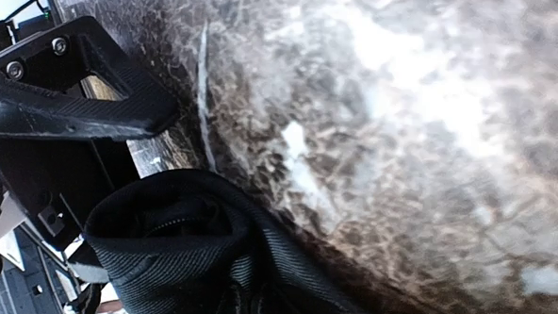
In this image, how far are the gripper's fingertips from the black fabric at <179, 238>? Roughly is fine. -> I'd put it at 4cm.
